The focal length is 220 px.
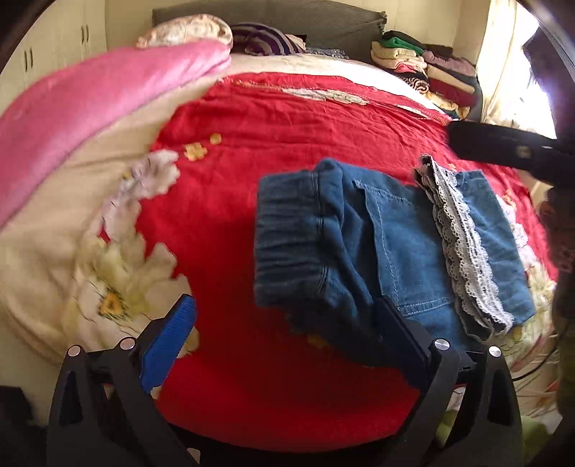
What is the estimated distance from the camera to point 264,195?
0.423 ft

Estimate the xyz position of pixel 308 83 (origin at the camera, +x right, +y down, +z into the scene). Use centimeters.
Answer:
(6.1, -41.1, 48.9)

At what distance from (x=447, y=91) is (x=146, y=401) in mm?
2115

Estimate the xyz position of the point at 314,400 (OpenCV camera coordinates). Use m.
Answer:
(0.018, 0.104, 0.111)

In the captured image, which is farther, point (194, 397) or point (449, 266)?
point (449, 266)

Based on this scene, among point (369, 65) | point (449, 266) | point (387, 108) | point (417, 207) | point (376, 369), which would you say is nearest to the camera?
point (376, 369)

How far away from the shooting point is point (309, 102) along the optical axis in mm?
344

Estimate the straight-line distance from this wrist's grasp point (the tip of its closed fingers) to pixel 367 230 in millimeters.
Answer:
65

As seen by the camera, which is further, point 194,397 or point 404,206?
point 404,206

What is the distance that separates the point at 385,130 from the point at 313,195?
309 mm

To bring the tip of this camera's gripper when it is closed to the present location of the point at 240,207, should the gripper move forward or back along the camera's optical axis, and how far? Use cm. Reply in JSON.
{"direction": "forward", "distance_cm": 5.6}

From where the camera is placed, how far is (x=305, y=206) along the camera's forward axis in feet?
0.399

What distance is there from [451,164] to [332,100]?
27.4cm

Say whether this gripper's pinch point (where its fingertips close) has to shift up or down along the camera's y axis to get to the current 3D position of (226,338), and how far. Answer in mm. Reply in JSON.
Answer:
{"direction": "down", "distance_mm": 32}

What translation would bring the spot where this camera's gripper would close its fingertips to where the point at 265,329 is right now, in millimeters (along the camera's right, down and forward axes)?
(-14, 27, 6)

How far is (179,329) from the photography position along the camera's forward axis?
3.40 inches

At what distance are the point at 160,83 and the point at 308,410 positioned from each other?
0.706 metres

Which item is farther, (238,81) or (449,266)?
(238,81)

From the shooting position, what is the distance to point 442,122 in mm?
482

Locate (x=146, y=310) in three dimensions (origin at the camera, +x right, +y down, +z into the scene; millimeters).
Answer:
(-102, 53, 131)

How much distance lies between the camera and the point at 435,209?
0.595ft

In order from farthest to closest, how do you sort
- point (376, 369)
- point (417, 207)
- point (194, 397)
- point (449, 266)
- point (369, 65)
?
point (369, 65) > point (417, 207) > point (449, 266) > point (376, 369) > point (194, 397)

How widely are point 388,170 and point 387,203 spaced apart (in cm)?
10.3

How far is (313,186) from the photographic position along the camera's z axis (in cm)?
12.7

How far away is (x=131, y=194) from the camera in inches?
7.19

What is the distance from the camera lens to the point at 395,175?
0.243 m

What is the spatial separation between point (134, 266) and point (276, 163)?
0.584 feet
